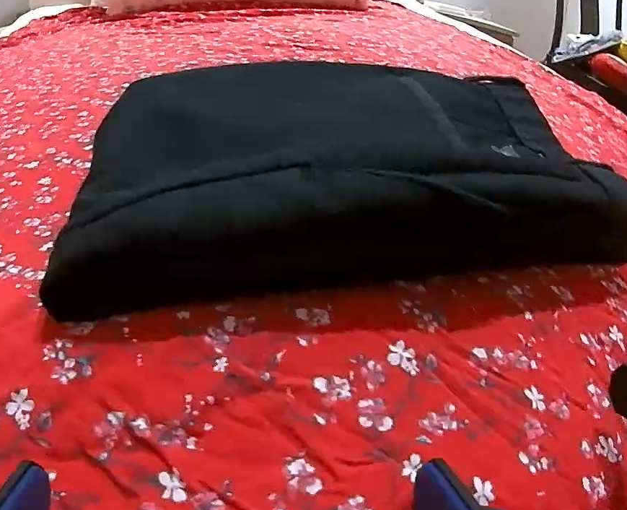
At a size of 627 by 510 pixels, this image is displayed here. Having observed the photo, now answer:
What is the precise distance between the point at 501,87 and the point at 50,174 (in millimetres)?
348

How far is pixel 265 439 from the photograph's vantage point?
0.120m

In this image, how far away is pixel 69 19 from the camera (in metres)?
1.045

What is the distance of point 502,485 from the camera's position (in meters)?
0.114

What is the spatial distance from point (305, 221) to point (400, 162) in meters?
0.052

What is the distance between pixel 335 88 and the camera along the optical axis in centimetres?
27.7

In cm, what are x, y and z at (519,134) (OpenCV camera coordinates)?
(14.9, -9.1, 28.6)

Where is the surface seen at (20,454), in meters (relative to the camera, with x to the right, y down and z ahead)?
(-0.089, 0.058, 0.104)

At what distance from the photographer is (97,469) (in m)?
0.105

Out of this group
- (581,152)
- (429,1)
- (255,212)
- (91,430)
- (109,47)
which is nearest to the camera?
(91,430)

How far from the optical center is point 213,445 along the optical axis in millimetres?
116

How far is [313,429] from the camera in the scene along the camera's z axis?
4.87 inches

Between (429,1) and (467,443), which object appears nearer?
(467,443)

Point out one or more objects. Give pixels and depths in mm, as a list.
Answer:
- black pants (330, 188): 159 mm
- red bedspread (164, 448): 113 mm

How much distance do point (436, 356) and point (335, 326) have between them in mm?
38

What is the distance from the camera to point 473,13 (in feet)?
5.990

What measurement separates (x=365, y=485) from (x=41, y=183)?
27.5 cm

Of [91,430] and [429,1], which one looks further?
[429,1]
